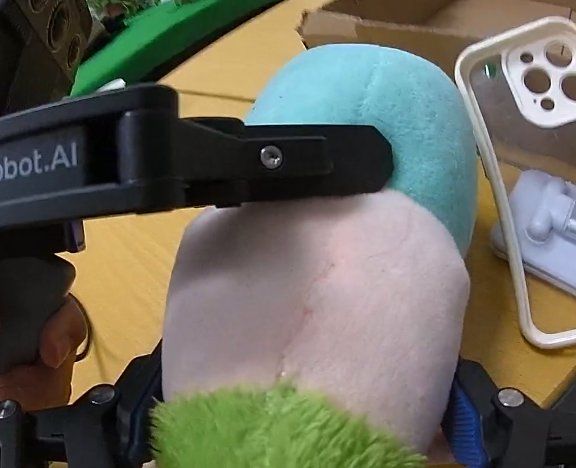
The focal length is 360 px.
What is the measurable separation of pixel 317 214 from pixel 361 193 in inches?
0.51

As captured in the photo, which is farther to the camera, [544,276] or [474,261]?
[474,261]

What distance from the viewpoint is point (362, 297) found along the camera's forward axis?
0.079m

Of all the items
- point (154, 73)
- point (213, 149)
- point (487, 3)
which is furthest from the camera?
point (154, 73)

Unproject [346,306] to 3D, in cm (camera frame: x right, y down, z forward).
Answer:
(1.3, 1.6, 7.8)

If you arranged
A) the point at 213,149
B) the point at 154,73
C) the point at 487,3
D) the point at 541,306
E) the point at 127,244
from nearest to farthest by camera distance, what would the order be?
1. the point at 213,149
2. the point at 541,306
3. the point at 127,244
4. the point at 487,3
5. the point at 154,73

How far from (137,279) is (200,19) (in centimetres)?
97.9

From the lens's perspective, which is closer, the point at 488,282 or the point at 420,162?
the point at 420,162

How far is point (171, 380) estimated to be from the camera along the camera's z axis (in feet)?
0.270

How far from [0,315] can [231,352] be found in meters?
0.076

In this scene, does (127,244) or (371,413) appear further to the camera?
(127,244)

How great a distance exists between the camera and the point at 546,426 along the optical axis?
0.194 ft

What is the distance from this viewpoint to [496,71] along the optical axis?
0.146 metres

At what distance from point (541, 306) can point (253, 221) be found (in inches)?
5.32

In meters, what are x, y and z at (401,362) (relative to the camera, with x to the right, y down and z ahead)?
(0.025, 0.029, 0.075)

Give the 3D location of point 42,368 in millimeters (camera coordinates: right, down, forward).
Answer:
(-83, 46, 96)

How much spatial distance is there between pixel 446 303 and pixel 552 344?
86mm

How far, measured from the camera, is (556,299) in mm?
131

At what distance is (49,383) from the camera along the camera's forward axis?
9.6 centimetres

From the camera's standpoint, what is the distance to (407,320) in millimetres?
79

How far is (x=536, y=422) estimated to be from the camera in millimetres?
61

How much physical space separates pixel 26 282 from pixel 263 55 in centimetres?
40.8

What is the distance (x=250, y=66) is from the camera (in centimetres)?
40.4
